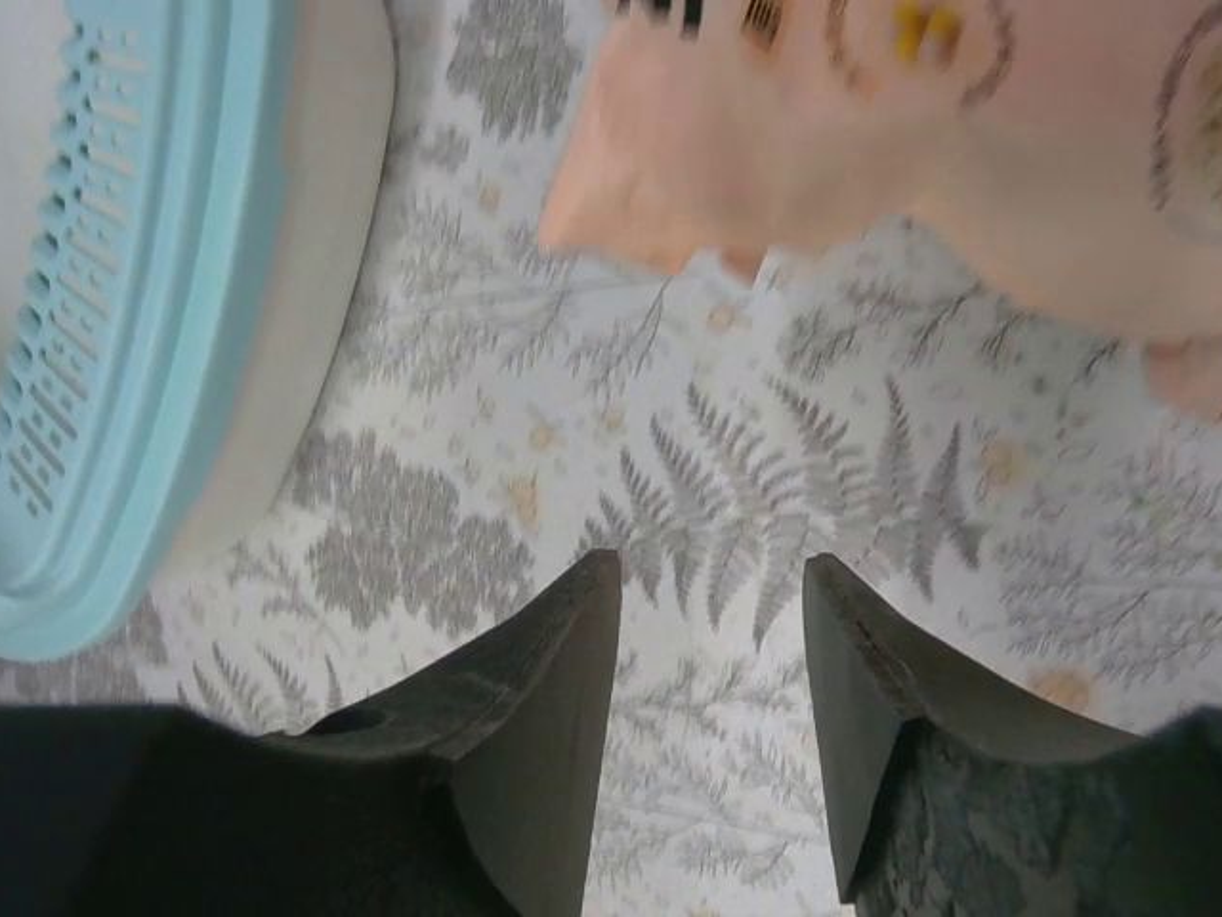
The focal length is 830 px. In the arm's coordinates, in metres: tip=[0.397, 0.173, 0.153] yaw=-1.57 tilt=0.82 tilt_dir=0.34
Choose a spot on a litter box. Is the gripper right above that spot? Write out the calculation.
Litter box: at (113, 352)
Spot straight below the gripper: (859, 473)
Gap right in the picture ≈ -0.207 m
Gap up in the picture ≈ 0.043 m
Picture right, in the arm's axes = (cos(yaw), sin(yaw)) = (cos(-1.57), sin(-1.57)) = (0.001, -1.000)
Picture up, in the arm's axes = (-sin(yaw), cos(yaw)) = (1.000, 0.001)
Move = gap right × picture right + gap up × picture up = -0.207 × (0.001, -1.000) + 0.043 × (1.000, 0.001) = (0.043, 0.207) m
Target = tip + move = (0.397, 0.173) + (0.043, 0.207) = (0.440, 0.380) m
Length of the move = √(0.043² + 0.207²) = 0.211 m
Lined up (within 0.02 m)? 0.211 ≥ 0.02, so no
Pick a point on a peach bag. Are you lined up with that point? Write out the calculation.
Peach bag: at (1142, 151)
Spot straight below the gripper: (859, 473)
Gap right in the picture ≈ 0.074 m
Gap up in the picture ≈ 0.080 m
Picture right, in the arm's axes = (cos(yaw), sin(yaw)) = (cos(-1.57), sin(-1.57)) = (0.001, -1.000)
Picture up, in the arm's axes = (-sin(yaw), cos(yaw)) = (1.000, 0.001)
Move = gap right × picture right + gap up × picture up = 0.074 × (0.001, -1.000) + 0.080 × (1.000, 0.001) = (0.080, -0.074) m
Target = tip + move = (0.397, 0.173) + (0.080, -0.074) = (0.477, 0.099) m
Length of the move = √(0.080² + (-0.074)²) = 0.109 m
Lined up (within 0.02 m)? 0.109 ≥ 0.02, so no
